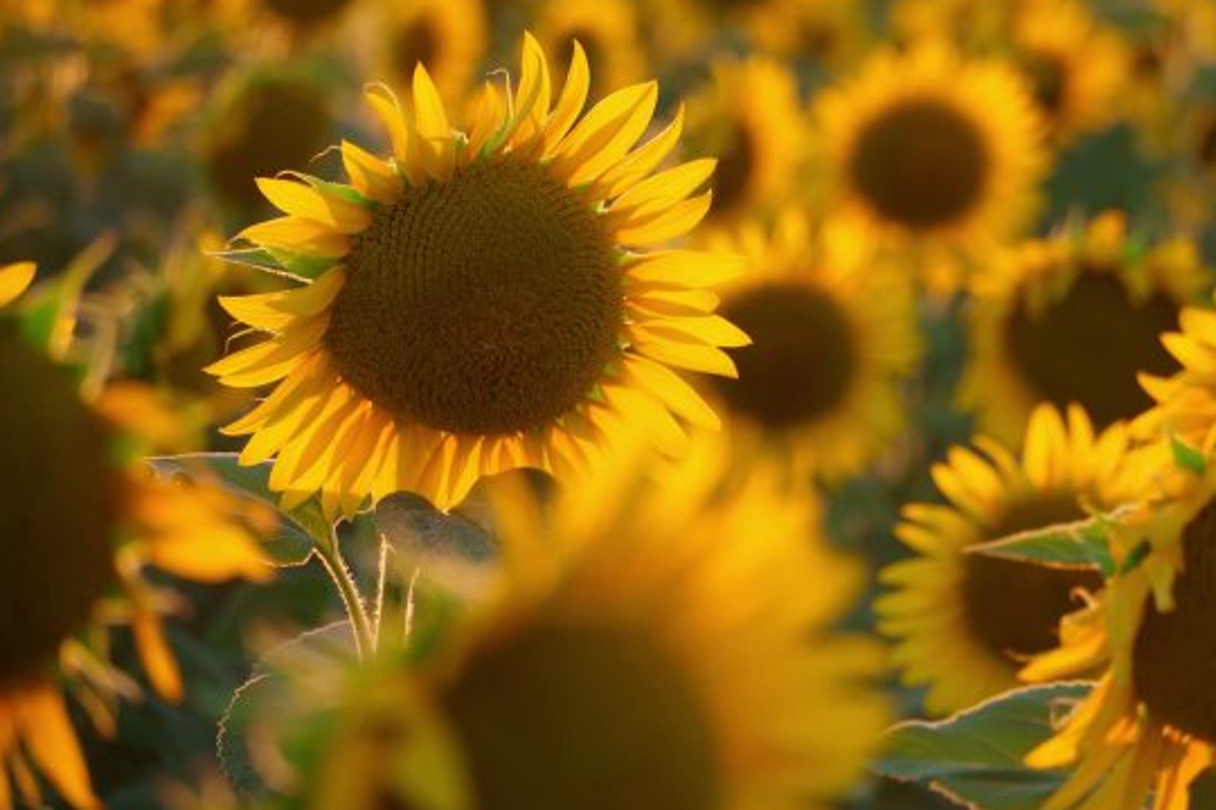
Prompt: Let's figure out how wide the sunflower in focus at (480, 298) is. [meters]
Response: 0.230 metres

